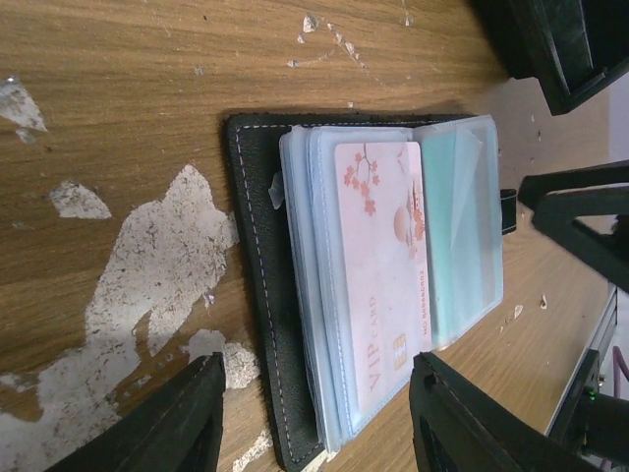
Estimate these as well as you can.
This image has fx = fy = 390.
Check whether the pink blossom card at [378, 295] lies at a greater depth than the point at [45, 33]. Yep.
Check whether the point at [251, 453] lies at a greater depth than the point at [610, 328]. Nope.
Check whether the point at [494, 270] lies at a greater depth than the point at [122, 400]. Yep.
